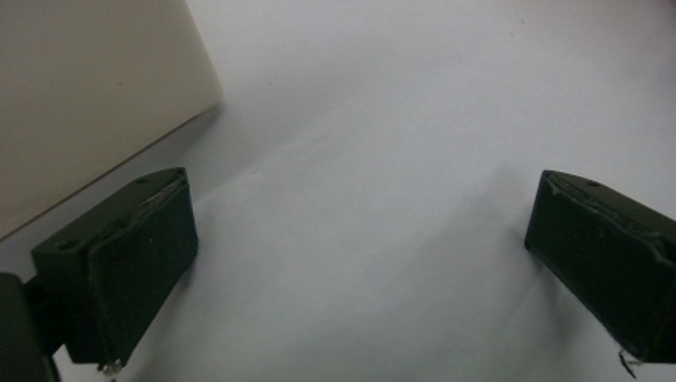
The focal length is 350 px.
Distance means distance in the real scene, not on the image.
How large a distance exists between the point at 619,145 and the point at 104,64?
0.150 meters

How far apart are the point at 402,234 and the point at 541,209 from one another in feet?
0.114

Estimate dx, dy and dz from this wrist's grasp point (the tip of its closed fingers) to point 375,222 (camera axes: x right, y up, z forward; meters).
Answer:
(0.000, -0.002, -0.014)

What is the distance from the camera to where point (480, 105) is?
117 mm

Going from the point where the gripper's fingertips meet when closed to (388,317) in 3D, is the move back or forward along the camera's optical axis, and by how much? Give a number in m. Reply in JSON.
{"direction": "back", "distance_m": 0.025}

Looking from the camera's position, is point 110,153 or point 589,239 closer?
point 589,239

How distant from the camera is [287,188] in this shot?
3.99 inches

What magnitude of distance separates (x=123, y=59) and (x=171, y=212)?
38 mm

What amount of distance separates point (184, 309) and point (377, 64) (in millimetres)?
98

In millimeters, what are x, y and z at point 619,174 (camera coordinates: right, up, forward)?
(89, 5, 108)

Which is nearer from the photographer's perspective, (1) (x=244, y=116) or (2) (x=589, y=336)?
(2) (x=589, y=336)

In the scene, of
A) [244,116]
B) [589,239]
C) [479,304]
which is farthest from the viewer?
[244,116]

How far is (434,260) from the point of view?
0.094 metres

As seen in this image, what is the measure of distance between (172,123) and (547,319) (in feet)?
0.381

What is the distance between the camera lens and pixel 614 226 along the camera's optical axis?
0.064m

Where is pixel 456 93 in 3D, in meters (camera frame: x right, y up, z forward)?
(0.041, 0.034, 0.119)

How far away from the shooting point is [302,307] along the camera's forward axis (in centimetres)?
8.8

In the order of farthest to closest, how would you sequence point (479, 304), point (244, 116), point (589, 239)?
point (244, 116) → point (479, 304) → point (589, 239)

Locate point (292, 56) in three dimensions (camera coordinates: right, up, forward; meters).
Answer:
(-0.016, 0.048, 0.122)

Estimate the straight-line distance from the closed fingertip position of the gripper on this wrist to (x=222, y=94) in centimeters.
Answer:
6.2

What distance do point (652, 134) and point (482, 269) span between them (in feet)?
0.264

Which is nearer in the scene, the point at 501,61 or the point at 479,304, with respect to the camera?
the point at 479,304

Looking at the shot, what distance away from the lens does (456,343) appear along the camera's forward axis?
0.086 metres

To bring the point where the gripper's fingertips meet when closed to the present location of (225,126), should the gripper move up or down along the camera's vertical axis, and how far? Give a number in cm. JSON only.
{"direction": "up", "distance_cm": 2.7}

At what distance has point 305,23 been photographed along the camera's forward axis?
0.129 m

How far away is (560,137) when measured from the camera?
113 mm

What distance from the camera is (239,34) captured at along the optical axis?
0.126 metres
